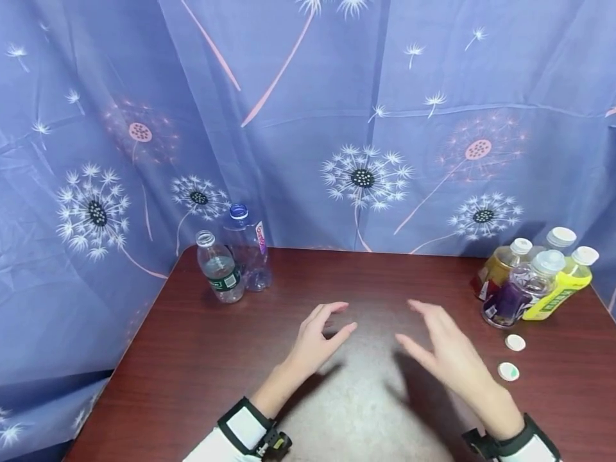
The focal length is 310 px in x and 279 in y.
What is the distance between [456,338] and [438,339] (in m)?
0.024

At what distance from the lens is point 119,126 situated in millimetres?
558

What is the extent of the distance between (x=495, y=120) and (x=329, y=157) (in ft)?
0.917

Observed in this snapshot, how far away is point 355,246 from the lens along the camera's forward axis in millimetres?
763

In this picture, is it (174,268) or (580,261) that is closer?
(580,261)

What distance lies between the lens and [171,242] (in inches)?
30.01

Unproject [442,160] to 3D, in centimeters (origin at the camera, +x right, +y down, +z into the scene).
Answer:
(23.8, -13.8, 53.0)

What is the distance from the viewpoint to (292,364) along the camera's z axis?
1.547 feet

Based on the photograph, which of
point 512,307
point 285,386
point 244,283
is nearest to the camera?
point 285,386

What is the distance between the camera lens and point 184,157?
61.0 cm

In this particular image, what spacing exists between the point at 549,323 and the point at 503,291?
0.162 m

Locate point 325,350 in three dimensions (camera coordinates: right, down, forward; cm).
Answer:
(2.7, 21.0, 48.3)

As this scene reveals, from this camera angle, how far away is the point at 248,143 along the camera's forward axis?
1.789 feet

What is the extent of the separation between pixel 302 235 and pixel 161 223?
1.055 ft

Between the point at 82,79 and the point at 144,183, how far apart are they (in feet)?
0.706

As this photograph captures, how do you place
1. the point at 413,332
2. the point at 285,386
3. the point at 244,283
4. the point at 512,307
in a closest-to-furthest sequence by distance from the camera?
the point at 285,386 < the point at 512,307 < the point at 413,332 < the point at 244,283

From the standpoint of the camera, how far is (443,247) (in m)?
0.723

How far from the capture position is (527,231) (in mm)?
647

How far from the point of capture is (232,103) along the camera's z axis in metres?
0.486

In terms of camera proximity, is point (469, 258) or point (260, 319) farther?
point (469, 258)

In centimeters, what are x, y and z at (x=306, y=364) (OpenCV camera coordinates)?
(-0.2, 22.8, 47.0)

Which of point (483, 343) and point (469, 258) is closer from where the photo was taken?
point (483, 343)

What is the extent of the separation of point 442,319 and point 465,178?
0.298 metres
